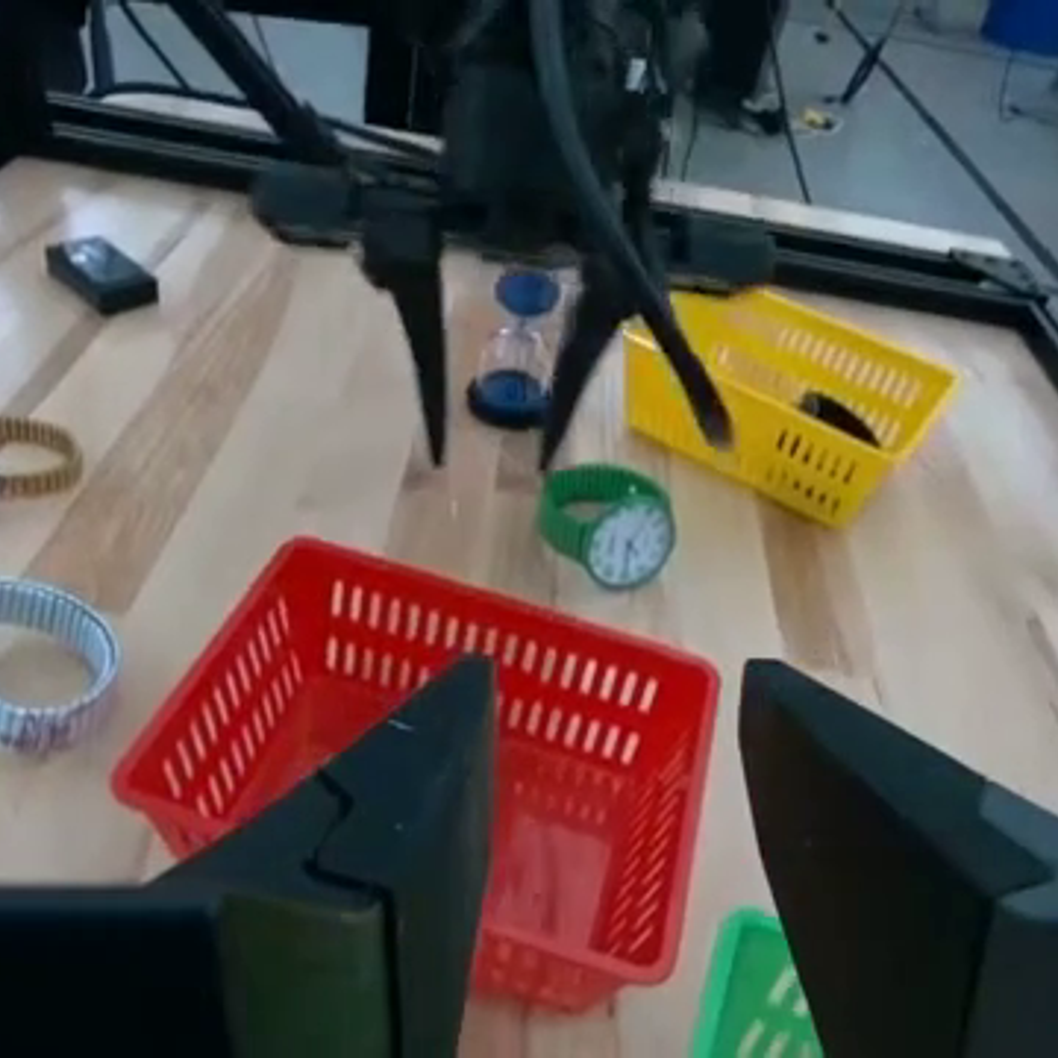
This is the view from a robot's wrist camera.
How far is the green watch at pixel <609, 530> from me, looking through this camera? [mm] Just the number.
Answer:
403
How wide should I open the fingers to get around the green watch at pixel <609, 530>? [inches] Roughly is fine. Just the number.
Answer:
2
